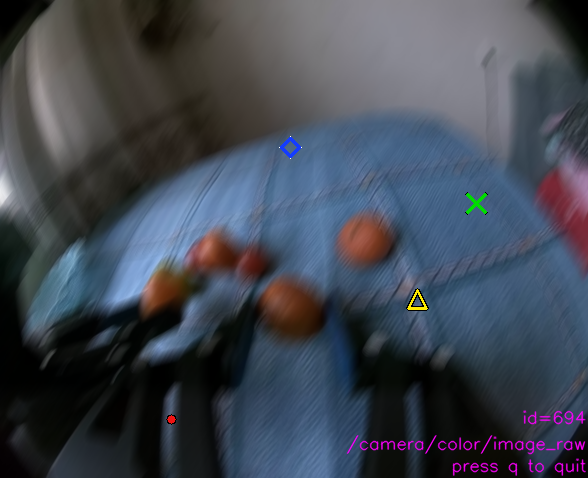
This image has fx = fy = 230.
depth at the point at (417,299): 12.7 cm
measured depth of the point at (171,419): 11.3 cm
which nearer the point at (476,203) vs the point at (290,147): the point at (476,203)
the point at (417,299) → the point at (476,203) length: 12.4 cm
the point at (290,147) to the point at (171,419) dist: 40.8 cm
